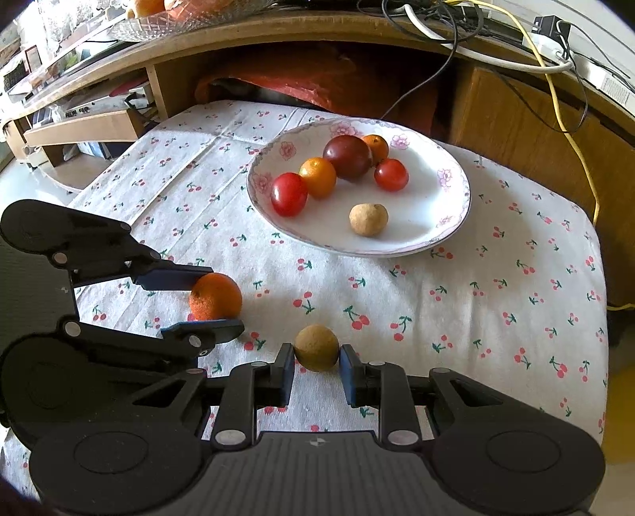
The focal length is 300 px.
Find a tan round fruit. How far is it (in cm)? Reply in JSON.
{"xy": [316, 346], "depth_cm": 14.2}
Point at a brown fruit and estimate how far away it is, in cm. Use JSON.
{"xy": [349, 154], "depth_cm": 22.6}
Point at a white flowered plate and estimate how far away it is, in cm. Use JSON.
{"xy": [431, 208], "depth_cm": 22.7}
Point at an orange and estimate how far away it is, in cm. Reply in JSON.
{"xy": [214, 296], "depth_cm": 16.7}
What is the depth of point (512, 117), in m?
0.219
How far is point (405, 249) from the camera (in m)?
0.177
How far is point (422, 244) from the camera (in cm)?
17.9
